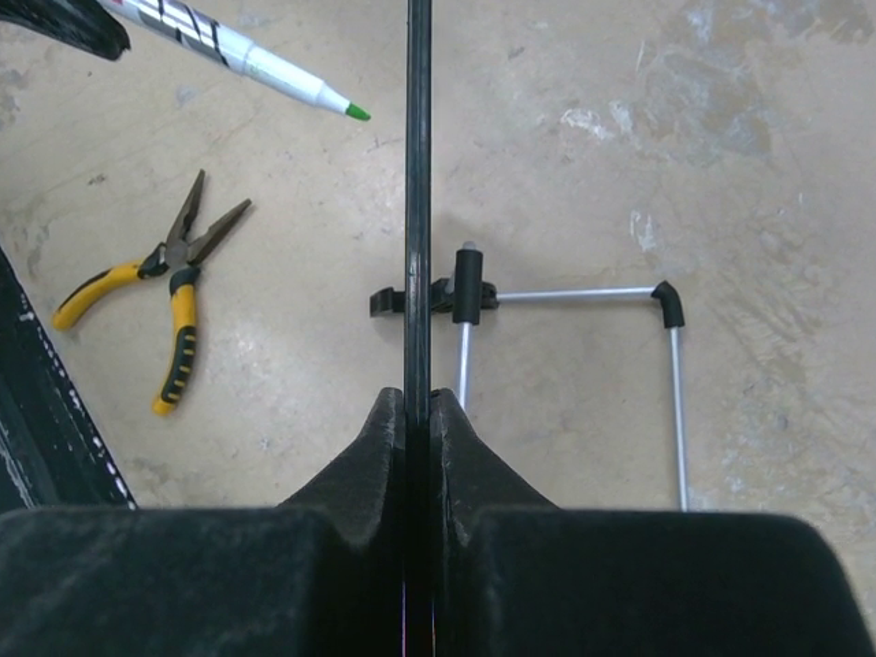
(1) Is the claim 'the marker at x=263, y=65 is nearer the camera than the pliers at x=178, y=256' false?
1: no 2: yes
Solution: 1
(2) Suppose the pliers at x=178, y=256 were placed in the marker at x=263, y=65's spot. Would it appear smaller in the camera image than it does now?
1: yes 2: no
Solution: 2
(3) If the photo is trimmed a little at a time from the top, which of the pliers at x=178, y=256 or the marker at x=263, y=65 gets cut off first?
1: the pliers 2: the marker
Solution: 2
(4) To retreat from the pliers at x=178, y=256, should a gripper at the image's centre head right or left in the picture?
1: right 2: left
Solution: 1
